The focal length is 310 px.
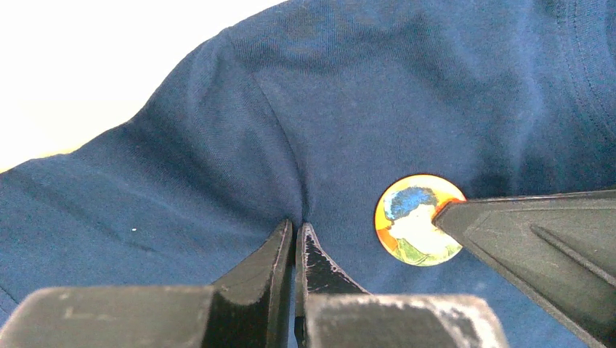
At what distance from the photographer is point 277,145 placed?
0.133 meters

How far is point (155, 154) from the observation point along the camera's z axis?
0.134 metres

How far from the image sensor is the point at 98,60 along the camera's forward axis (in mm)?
121

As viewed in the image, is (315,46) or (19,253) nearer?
(315,46)

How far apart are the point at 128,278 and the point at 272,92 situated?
115 mm

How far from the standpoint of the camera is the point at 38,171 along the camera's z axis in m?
0.131

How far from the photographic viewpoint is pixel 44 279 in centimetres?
14.9

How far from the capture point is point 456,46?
12.4cm

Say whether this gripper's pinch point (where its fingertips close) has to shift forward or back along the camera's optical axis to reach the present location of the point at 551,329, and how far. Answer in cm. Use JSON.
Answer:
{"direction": "forward", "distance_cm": 2.6}

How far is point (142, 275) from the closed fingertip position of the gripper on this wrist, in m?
0.081

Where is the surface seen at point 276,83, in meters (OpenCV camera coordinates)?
(-0.015, -0.037, 0.127)

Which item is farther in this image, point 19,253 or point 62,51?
point 19,253

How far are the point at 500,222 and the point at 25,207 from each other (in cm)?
20.3

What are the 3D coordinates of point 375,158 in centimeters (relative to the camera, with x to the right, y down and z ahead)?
(2.8, -0.7, 13.8)

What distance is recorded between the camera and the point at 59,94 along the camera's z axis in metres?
0.123

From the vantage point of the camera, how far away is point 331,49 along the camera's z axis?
0.122m

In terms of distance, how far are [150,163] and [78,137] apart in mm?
30

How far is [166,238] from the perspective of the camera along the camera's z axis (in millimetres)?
145

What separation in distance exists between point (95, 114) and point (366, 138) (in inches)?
4.42

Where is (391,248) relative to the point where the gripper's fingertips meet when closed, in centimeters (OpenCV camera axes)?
(4.5, 1.1, 0.3)

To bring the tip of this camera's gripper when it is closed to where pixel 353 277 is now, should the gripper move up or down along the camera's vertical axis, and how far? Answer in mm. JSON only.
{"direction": "down", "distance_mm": 27}

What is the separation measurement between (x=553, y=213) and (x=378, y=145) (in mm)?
73

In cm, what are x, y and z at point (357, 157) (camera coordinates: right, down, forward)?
(2.0, -0.8, 13.7)

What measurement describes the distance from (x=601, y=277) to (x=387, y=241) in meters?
0.079
